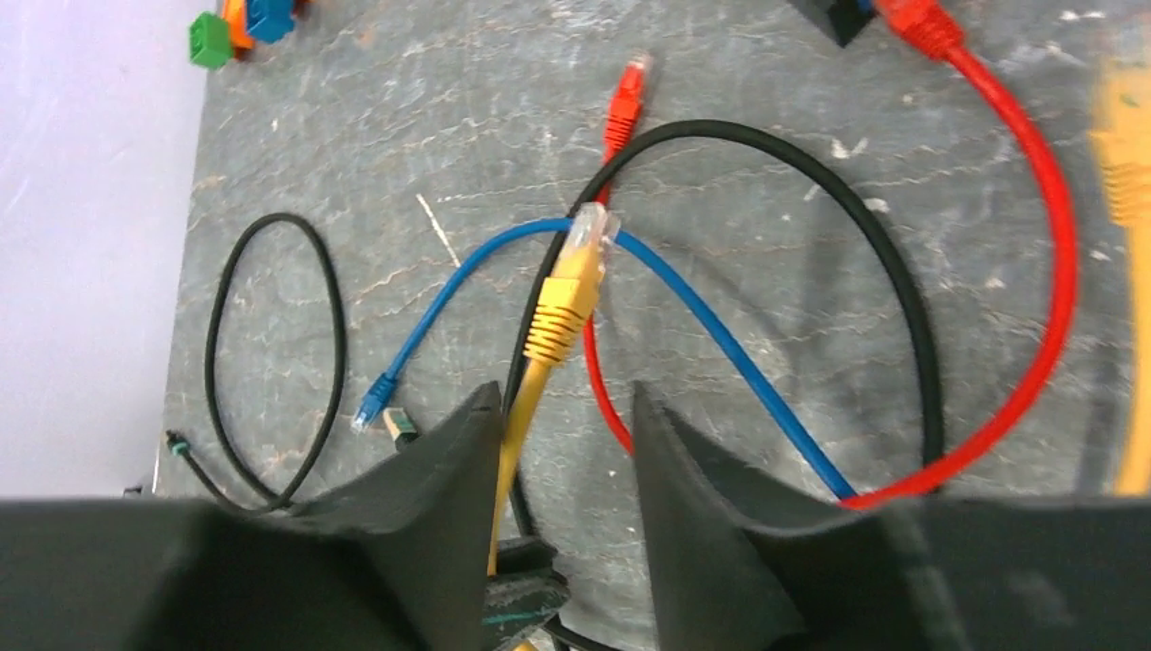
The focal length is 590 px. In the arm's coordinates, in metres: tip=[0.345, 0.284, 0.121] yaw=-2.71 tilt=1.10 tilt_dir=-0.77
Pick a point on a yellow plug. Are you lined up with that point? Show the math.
Yellow plug: pixel (1120, 134)
Spot straight below the gripper: (729, 390)
Error right in the picture ≈ 0.124 m
Error up in the picture ≈ 0.076 m
Picture right, in the arm's axes = (cos(yaw), sin(yaw)) = (cos(-2.71), sin(-2.71)) = (-0.908, -0.418)
Picture up, in the arm's axes = (-sin(yaw), cos(yaw)) = (0.418, -0.908)
Move = error right × picture right + error up × picture up = 0.124 × (-0.908, -0.418) + 0.076 × (0.418, -0.908) = (-0.081, -0.121) m
Target = tip + move = (0.345, 0.284) + (-0.081, -0.121) = (0.264, 0.163) m
Distance to move = √((-0.081)² + (-0.121)²) = 0.146 m
Lined up (within 0.02 m)? 0.146 ≥ 0.02, so no
